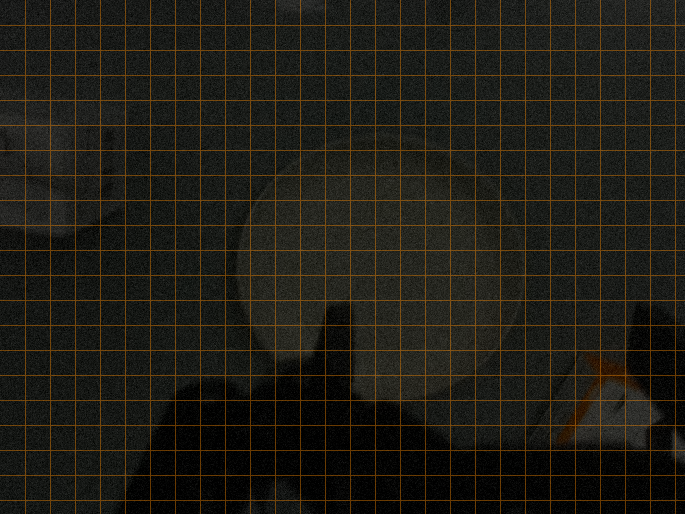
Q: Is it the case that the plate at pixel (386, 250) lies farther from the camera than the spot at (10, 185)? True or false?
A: true
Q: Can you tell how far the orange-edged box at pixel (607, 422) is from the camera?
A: Around 475 millimetres.
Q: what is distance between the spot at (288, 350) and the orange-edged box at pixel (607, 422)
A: Roughly 310 millimetres.
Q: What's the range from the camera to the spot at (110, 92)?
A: About 458 millimetres from the camera.
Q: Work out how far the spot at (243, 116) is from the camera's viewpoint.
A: The depth is 454 millimetres.
